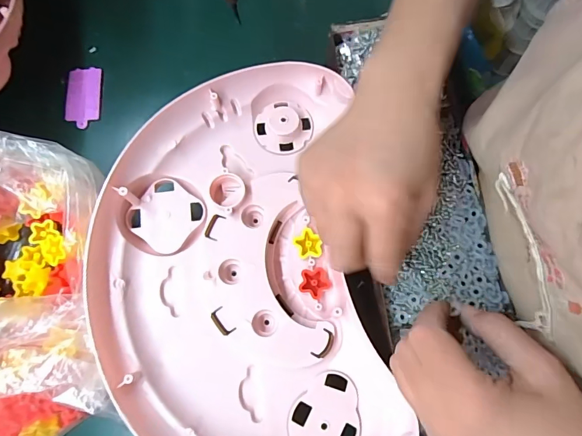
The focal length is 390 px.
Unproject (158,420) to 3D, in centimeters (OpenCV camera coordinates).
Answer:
(-9.6, 14.7, 28.5)

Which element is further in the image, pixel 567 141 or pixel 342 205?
pixel 342 205

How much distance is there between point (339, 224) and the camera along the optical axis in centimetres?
24.4

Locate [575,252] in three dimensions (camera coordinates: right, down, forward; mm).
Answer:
(140, 17, 194)

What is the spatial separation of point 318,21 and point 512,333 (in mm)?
468

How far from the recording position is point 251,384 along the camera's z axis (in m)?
0.31

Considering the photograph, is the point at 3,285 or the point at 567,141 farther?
the point at 3,285

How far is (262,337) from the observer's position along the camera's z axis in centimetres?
31.6

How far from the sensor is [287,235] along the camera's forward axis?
35.4cm

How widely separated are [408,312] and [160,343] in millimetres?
201

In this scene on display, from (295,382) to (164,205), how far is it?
7.26 inches

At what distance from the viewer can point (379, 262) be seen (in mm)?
252

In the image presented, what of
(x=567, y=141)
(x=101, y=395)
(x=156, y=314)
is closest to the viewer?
(x=567, y=141)

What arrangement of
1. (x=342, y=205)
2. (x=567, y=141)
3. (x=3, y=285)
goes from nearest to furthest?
1. (x=567, y=141)
2. (x=342, y=205)
3. (x=3, y=285)

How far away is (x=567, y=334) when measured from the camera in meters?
0.23

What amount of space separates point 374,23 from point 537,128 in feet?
0.74

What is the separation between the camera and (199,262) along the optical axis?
33.0 centimetres

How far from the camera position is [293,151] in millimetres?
357

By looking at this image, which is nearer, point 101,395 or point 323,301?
point 101,395

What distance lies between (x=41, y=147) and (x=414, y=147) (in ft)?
0.98

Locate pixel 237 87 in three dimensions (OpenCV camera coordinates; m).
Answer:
(-0.048, -0.116, 0.352)

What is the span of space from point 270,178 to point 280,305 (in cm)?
11.1

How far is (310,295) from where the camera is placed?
0.34 m
